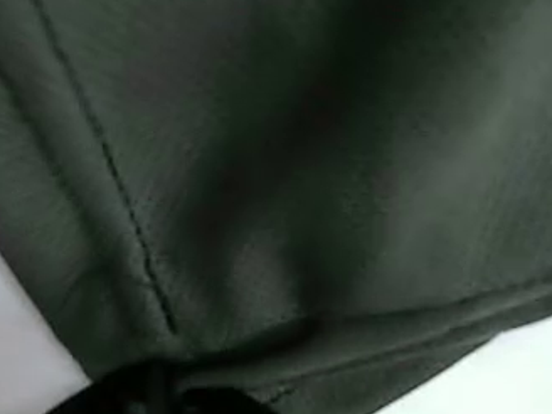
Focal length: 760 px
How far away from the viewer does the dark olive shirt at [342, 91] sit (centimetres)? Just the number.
10.4
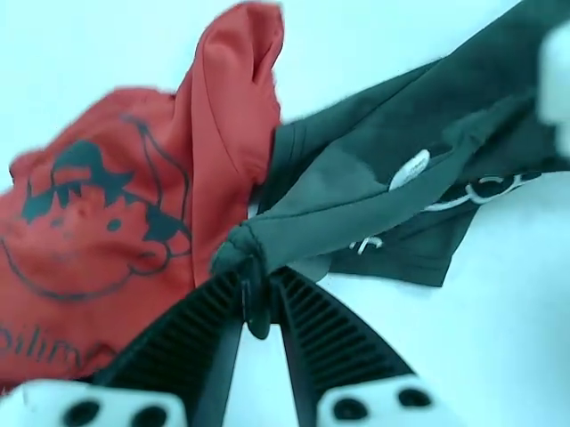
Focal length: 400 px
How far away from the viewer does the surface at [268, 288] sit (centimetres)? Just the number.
12.8
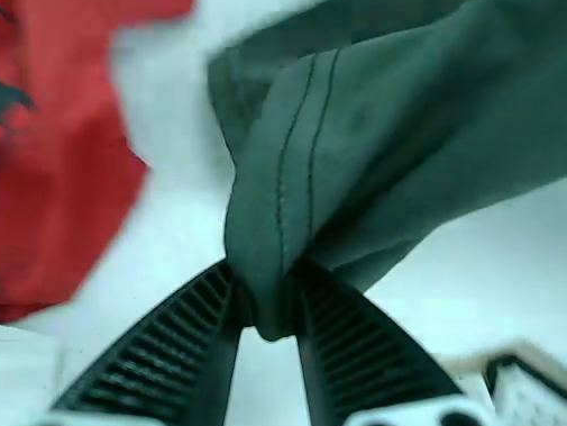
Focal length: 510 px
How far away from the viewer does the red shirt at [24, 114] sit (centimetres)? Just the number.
23.7
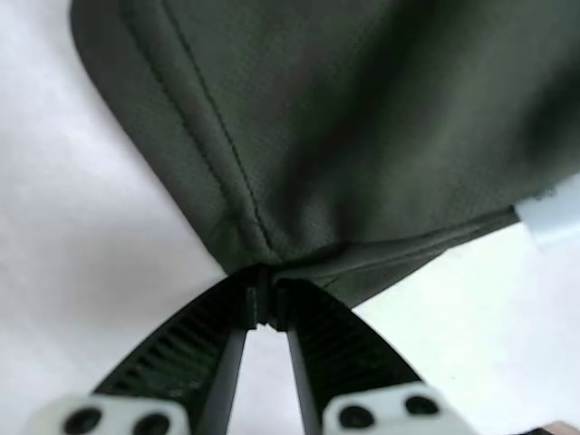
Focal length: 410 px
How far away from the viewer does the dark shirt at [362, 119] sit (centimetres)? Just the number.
9.6
